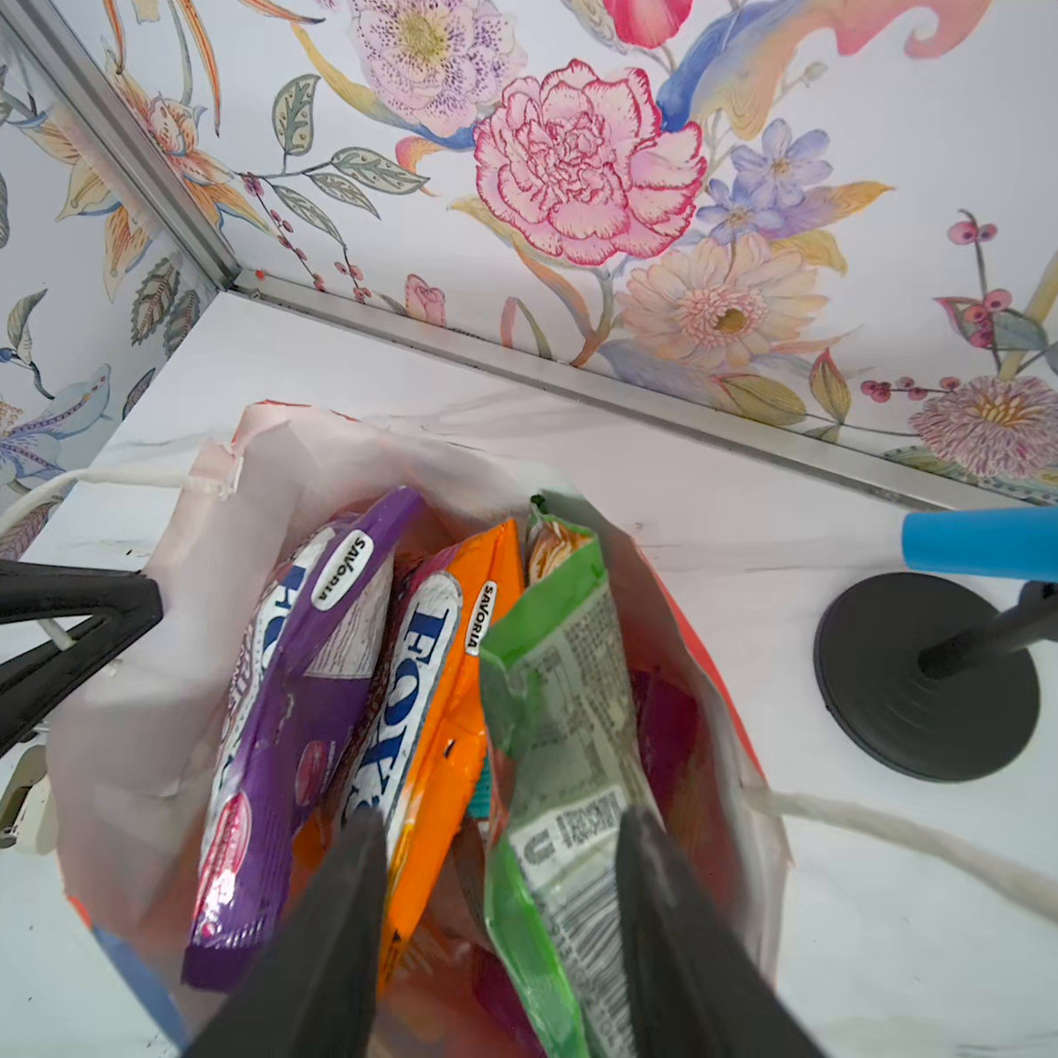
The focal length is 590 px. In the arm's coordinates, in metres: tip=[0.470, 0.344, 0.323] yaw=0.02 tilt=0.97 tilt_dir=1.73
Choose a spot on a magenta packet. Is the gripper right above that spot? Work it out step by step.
Magenta packet: pixel (320, 619)
Spot straight below the gripper: (590, 838)
Gap right in the picture: about -0.062 m
Gap up in the picture: about 0.055 m
Picture right, in the arm's axes = (cos(yaw), sin(yaw)) = (cos(0.02), sin(0.02)) = (1.000, 0.020)
Picture up, in the arm's axes = (-sin(yaw), cos(yaw)) = (-0.020, 1.000)
Move = gap right * picture right + gap up * picture up = -0.062 * (1.000, 0.020) + 0.055 * (-0.020, 1.000) = (-0.063, 0.054) m
New position = tip + move = (0.470, 0.344) + (-0.063, 0.054) = (0.407, 0.398) m
Distance to move = sqrt((-0.063)^2 + 0.054^2) = 0.083 m
Lined up (within 0.02 m)? 0.083 >= 0.02, so no
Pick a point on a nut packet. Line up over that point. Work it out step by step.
Nut packet: pixel (414, 773)
Spot straight below the gripper: (590, 838)
Gap right in the picture: about -0.040 m
Gap up in the picture: about 0.017 m
Picture right, in the arm's axes = (cos(yaw), sin(yaw)) = (cos(0.02), sin(0.02)) = (1.000, 0.020)
Picture up, in the arm's axes = (-sin(yaw), cos(yaw)) = (-0.020, 1.000)
Move = gap right * picture right + gap up * picture up = -0.040 * (1.000, 0.020) + 0.017 * (-0.020, 1.000) = (-0.040, 0.016) m
New position = tip + move = (0.470, 0.344) + (-0.040, 0.016) = (0.430, 0.360) m
Distance to move = sqrt((-0.040)^2 + 0.016^2) = 0.043 m
Lined up to begin with (within 0.02 m)? 0.043 >= 0.02, so no
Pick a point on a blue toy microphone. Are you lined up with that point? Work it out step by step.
Blue toy microphone: pixel (926, 666)
Spot straight below the gripper: (590, 838)
Gap right in the picture: about 0.200 m
Gap up in the picture: about 0.080 m
Picture right, in the arm's axes = (cos(yaw), sin(yaw)) = (cos(0.02), sin(0.02)) = (1.000, 0.020)
Picture up, in the arm's axes = (-sin(yaw), cos(yaw)) = (-0.020, 1.000)
Move = gap right * picture right + gap up * picture up = 0.200 * (1.000, 0.020) + 0.080 * (-0.020, 1.000) = (0.198, 0.084) m
New position = tip + move = (0.470, 0.344) + (0.198, 0.084) = (0.668, 0.428) m
Distance to move = sqrt(0.198^2 + 0.084^2) = 0.215 m
Lined up (within 0.02 m)? 0.215 >= 0.02, so no
